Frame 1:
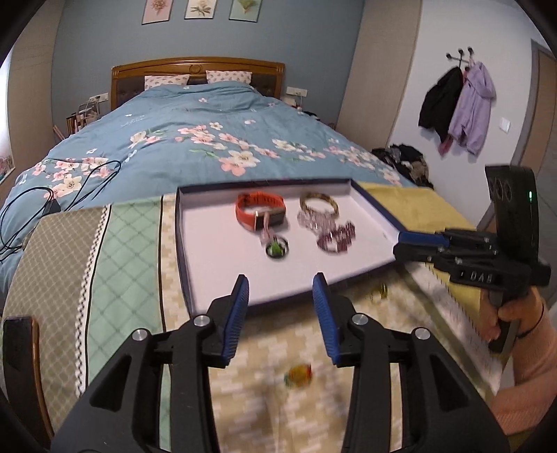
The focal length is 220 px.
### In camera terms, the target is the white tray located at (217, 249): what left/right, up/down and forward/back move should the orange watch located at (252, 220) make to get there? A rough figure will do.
left 4cm, down 3cm, back 2cm

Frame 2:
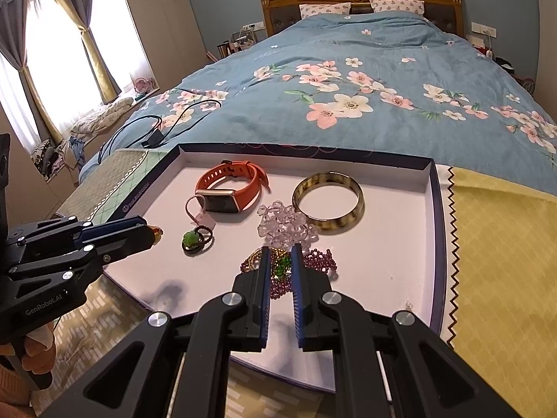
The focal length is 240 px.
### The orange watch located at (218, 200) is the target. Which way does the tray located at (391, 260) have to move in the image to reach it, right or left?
left

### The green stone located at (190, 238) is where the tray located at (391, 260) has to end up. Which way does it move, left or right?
left

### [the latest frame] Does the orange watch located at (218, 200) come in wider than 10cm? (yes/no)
no

